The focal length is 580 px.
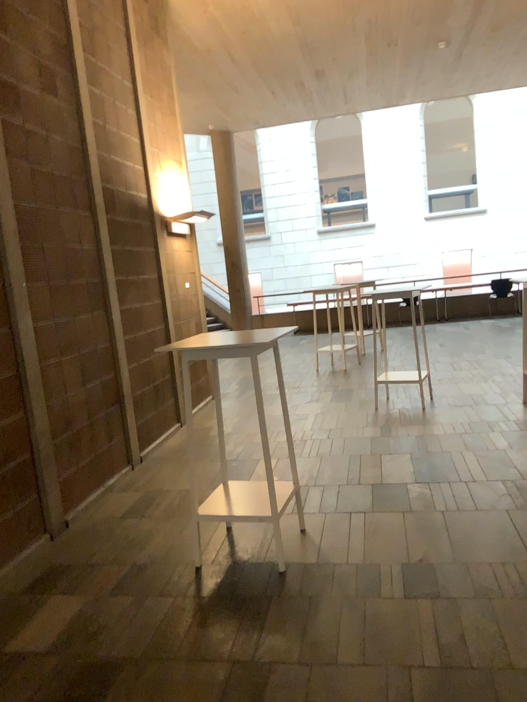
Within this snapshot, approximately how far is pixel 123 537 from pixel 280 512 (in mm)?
1107

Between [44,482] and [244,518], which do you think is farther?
[44,482]

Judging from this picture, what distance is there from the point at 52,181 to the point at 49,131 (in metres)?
0.35

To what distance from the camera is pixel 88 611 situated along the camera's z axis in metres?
2.74

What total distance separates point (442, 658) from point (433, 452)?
7.66 ft

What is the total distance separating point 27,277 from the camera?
350 centimetres

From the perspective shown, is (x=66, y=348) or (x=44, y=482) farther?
(x=66, y=348)

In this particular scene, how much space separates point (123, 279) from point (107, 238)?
42cm

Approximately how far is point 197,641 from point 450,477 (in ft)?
7.06

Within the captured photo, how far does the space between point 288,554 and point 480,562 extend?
3.14 feet

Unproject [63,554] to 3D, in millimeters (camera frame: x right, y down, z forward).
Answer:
(-1157, 1178, 3330)

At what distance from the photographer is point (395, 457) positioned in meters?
4.37

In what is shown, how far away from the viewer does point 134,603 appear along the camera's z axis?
2.77 m

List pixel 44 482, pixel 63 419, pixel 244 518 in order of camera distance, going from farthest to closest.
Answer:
pixel 63 419 → pixel 44 482 → pixel 244 518

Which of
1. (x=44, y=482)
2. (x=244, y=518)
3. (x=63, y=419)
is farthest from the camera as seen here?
(x=63, y=419)

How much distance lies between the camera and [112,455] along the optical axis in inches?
177

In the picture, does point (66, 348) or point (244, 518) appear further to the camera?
point (66, 348)

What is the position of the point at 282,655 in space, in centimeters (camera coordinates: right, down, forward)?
(7, 121, 228)

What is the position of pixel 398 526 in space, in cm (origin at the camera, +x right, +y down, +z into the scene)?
(75, 100, 327)

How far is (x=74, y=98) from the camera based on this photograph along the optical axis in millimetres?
4410

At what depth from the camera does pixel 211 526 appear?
10.4ft

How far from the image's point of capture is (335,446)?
4770mm

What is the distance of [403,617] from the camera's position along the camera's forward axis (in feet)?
8.02
